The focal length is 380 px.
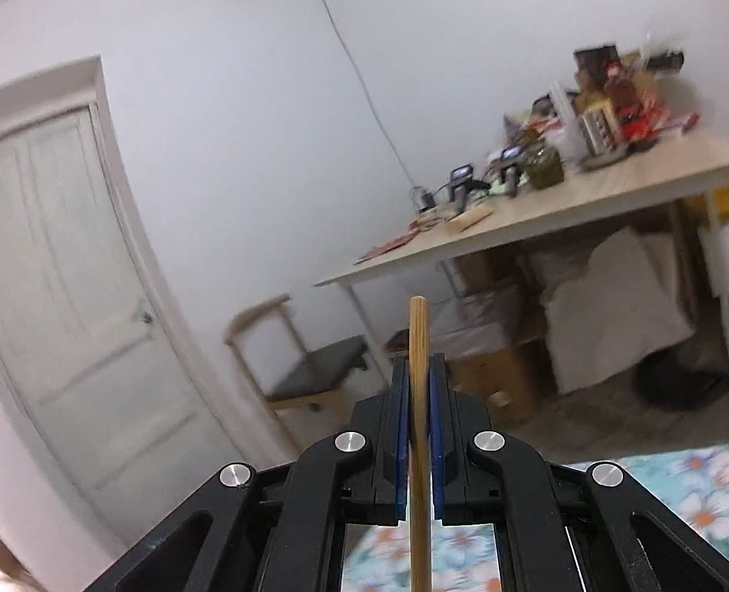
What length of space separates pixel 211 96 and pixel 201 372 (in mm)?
1166

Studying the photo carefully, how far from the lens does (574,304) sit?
1050mm

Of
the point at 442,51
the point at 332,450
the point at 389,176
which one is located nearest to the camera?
the point at 332,450

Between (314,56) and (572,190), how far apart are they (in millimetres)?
1752

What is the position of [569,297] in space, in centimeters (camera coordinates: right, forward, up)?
(63.6, 105.4, -1.0)

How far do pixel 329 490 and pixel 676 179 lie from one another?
68.0 cm

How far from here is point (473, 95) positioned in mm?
1631

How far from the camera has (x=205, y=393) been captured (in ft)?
4.525

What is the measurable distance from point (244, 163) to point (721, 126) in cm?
213.0

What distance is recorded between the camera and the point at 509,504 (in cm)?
5.9

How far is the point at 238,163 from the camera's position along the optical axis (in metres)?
1.495

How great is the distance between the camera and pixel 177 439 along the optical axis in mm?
1334

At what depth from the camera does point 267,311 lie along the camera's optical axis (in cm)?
143.8

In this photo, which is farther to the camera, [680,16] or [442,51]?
[442,51]

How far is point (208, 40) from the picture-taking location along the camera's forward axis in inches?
54.80

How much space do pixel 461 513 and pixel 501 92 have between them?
190.5 cm

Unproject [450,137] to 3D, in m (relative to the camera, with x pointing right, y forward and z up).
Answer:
(0.432, 1.798, 0.825)

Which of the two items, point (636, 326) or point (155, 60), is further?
point (155, 60)

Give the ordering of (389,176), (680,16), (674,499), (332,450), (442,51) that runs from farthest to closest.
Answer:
(389,176)
(442,51)
(680,16)
(674,499)
(332,450)

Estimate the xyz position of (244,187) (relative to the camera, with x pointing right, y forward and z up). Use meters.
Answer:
(-0.521, 1.507, 0.451)

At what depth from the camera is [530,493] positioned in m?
0.060

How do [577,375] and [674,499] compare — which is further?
[577,375]

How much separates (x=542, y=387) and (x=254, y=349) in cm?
106.3
